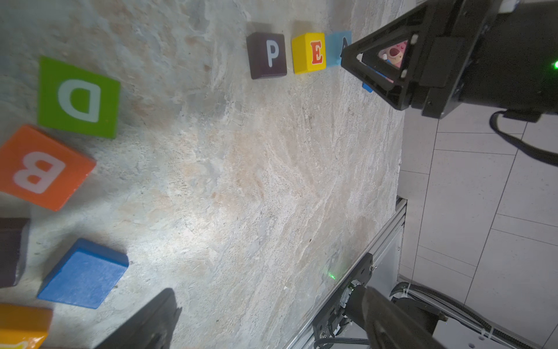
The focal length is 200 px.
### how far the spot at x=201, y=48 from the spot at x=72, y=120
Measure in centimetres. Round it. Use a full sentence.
The spot at x=72, y=120 lies at a distance from the spot at x=201, y=48 of about 9 centimetres.

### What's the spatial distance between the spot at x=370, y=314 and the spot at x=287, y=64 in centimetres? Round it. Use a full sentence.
The segment joining the spot at x=370, y=314 and the spot at x=287, y=64 has a length of 19 centimetres.

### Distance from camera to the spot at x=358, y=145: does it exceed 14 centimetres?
Yes.

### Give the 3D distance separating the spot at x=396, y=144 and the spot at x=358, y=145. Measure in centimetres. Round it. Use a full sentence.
distance from the spot at x=396, y=144 to the spot at x=358, y=145 is roughly 17 centimetres

